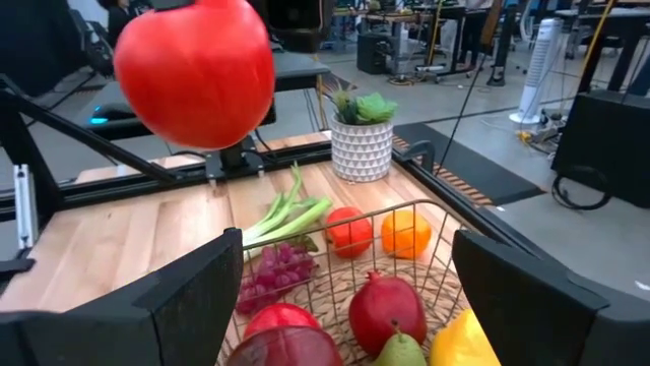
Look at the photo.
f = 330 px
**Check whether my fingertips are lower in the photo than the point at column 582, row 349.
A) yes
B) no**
B

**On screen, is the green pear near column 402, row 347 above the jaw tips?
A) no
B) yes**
A

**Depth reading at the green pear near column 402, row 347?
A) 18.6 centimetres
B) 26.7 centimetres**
B

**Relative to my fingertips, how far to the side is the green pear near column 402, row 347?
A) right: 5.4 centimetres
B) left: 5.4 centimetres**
A

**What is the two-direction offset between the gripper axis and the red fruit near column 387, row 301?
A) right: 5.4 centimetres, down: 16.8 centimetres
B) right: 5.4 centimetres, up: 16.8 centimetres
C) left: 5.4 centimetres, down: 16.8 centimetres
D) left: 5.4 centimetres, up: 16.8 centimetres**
A

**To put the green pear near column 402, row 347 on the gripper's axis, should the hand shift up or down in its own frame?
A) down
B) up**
A

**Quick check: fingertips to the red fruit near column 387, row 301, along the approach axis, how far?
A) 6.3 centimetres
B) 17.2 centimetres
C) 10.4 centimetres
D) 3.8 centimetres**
B

